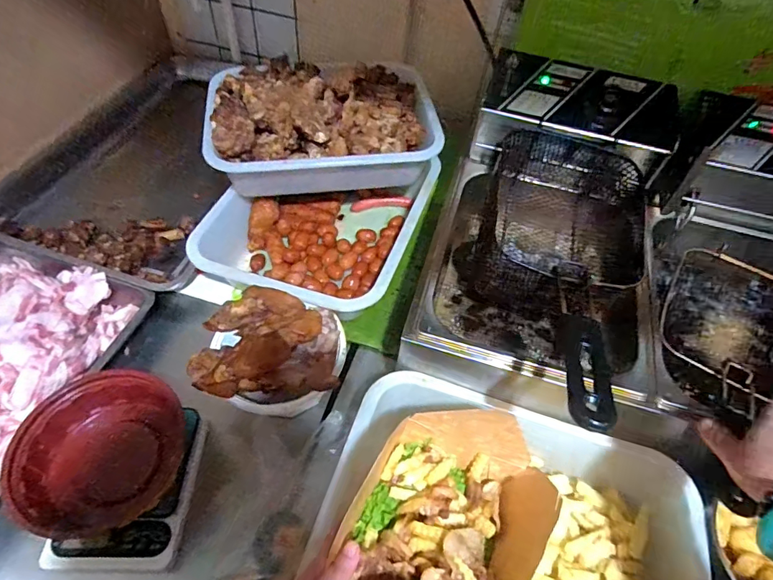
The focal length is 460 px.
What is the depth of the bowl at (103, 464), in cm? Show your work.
Opposite edges: (3, 455), (183, 454)
Physical span ≈ 20.6 cm
Span in the image = √((183 - 3)² + (455 - 454)²) = 180 px
Depth = focal length · physical span / span in the image = 460 · 20.6 / 180 = 52.6 cm
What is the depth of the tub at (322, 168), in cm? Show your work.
Opposite edges: (202, 136), (443, 130)
Physical span ≈ 39.3 cm
Span in the image = √((443 - 202)² + (136 - 130)²) = 241 px
Depth = focal length · physical span / span in the image = 460 · 39.3 / 241 = 75.0 cm
